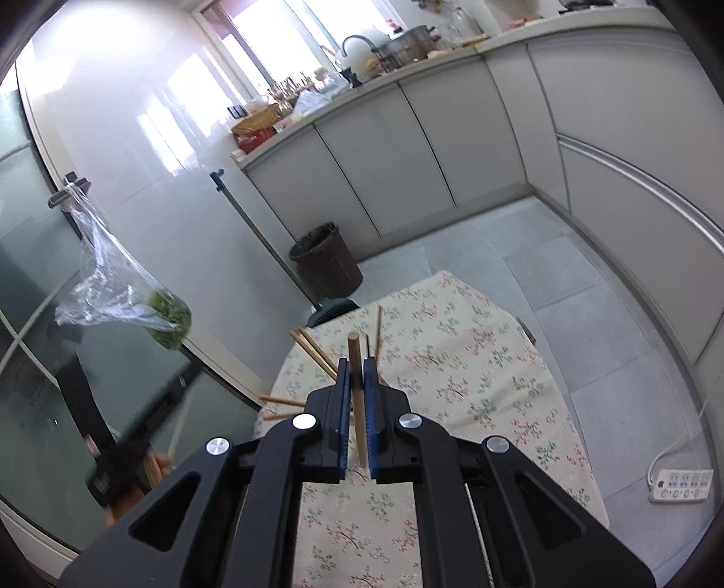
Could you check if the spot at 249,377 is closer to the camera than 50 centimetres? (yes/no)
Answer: no
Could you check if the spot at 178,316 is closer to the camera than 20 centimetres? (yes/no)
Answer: no
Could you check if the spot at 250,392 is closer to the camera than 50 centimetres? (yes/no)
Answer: no
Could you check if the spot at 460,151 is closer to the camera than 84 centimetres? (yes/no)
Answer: no
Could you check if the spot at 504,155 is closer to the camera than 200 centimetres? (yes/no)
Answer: yes
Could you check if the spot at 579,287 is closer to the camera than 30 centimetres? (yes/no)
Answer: no
